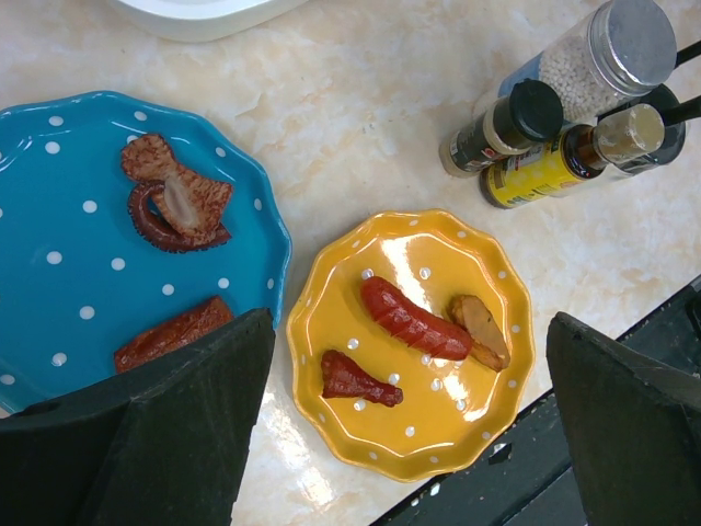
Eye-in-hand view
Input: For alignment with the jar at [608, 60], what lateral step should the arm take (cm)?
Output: 11.7 cm right
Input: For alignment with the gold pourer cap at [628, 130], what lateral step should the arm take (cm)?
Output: 12.5 cm right
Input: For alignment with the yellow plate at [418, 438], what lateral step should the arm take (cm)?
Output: 1.0 cm right
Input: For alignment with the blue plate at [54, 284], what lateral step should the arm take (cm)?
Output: 20.7 cm left
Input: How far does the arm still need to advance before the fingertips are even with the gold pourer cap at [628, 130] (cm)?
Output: 14.5 cm
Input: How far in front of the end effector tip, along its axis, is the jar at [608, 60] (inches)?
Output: 7.2 in
